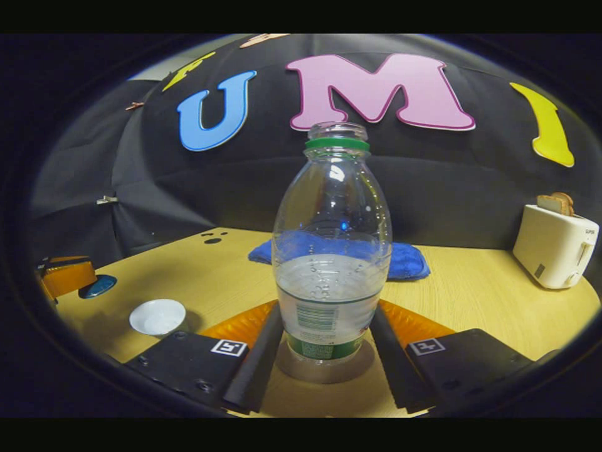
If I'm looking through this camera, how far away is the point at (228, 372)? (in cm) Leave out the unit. 5.4
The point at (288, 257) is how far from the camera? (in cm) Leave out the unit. 10.1
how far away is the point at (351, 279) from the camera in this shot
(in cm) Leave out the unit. 9.3
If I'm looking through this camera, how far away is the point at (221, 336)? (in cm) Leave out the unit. 8.9
